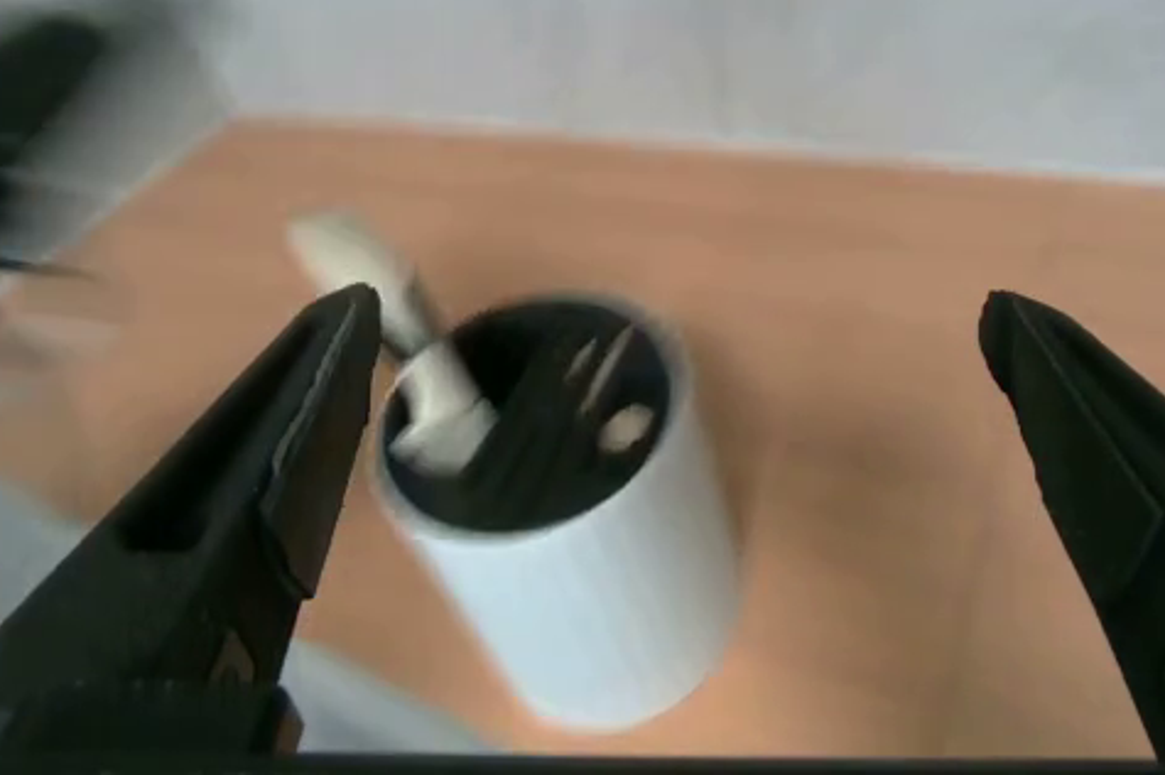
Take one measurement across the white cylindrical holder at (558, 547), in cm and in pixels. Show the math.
Real size ≈ 13.6 cm
Edge pixels: (458, 607), (709, 458)
Size in pixels = √((709 - 458)² + (607 - 458)²) = 292 px
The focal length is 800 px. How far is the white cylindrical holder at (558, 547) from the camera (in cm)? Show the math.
Depth = focal length · real size / size in pixels = 800 · 13.6 / 292 = 37.3 cm
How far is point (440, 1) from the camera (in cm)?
89.8
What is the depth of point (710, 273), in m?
0.754
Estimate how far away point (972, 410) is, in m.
0.578
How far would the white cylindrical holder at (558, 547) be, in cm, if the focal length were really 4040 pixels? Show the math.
Depth = focal length · real size / size in pixels = 4040 · 13.6 / 292 = 188.2 cm
